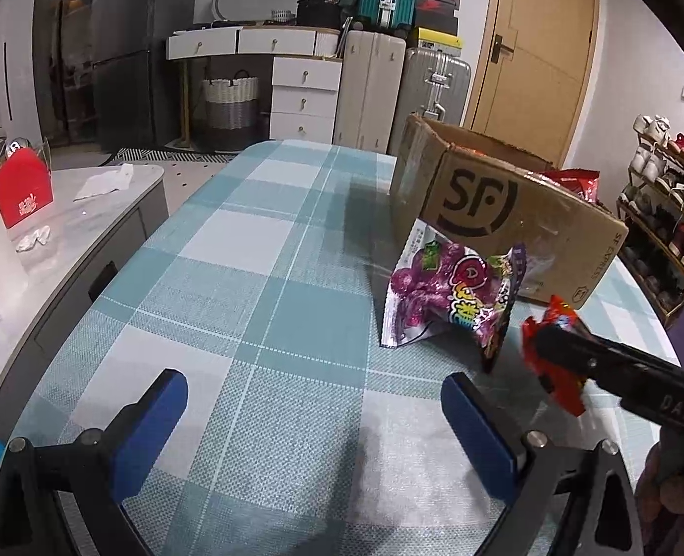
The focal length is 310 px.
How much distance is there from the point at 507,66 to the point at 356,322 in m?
2.874

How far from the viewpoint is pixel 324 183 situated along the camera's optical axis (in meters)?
0.391

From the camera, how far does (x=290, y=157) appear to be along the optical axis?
0.449m

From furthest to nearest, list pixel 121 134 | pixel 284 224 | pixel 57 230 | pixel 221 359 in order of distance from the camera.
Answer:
1. pixel 121 134
2. pixel 57 230
3. pixel 284 224
4. pixel 221 359

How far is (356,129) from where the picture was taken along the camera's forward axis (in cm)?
180.0

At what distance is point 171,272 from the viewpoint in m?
0.221

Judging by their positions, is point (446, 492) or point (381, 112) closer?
point (446, 492)

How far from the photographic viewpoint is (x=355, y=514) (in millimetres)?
118

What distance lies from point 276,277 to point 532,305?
258 mm

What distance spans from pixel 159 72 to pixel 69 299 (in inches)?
73.97

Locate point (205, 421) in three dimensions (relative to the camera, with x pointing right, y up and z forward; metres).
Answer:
(-0.073, -0.079, 0.141)

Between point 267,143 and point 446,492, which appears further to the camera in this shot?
point 267,143

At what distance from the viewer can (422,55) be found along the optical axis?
145.2 centimetres

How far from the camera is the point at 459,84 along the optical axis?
5.052ft

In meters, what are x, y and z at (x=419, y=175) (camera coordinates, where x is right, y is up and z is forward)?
(0.064, 0.083, 0.234)

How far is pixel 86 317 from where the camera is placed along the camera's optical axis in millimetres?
167

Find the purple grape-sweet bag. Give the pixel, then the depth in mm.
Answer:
(452, 291), 196 mm

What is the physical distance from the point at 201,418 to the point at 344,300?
0.134 m
